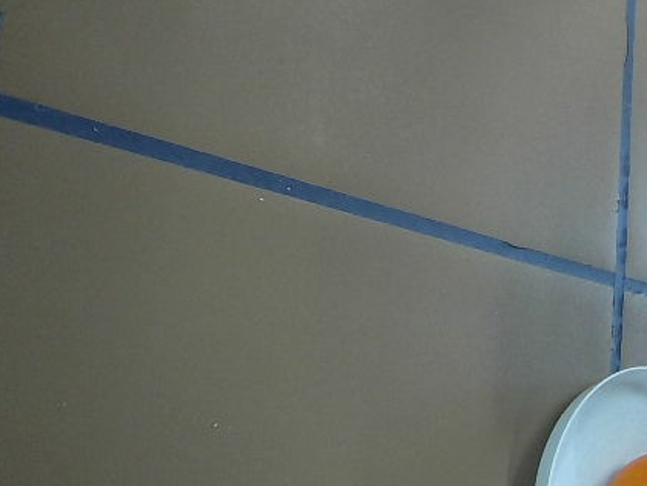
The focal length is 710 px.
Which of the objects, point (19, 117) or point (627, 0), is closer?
point (19, 117)

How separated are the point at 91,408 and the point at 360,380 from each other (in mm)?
138

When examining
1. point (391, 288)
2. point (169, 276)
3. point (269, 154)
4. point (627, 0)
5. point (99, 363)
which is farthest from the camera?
point (627, 0)

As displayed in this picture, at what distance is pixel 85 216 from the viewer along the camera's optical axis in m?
0.33

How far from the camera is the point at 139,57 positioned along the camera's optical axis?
0.35 meters

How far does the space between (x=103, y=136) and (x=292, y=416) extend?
16.1 centimetres

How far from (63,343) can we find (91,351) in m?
0.01

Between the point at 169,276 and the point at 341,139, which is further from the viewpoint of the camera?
the point at 341,139

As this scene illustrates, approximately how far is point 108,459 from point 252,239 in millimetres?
123

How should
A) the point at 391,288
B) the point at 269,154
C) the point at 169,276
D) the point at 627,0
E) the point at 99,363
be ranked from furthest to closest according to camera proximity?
1. the point at 627,0
2. the point at 391,288
3. the point at 269,154
4. the point at 169,276
5. the point at 99,363

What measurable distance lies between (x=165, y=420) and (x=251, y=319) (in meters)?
0.06

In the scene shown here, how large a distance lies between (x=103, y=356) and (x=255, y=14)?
0.622 ft

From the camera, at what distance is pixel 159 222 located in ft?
1.12

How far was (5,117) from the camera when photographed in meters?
0.32

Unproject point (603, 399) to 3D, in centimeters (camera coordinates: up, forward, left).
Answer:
(-10.2, 45.3, -18.3)

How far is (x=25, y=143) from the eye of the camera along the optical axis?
31.9cm

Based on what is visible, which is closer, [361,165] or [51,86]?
[51,86]

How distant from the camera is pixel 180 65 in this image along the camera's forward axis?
35.7cm

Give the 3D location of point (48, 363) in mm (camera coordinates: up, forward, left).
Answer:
(-52, 309, 117)

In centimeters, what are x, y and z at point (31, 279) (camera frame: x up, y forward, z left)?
(-1.6, 31.1, 12.4)

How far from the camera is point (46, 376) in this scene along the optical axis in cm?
30.8

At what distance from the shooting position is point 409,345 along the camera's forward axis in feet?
1.30

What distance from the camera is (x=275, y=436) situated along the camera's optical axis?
352 mm
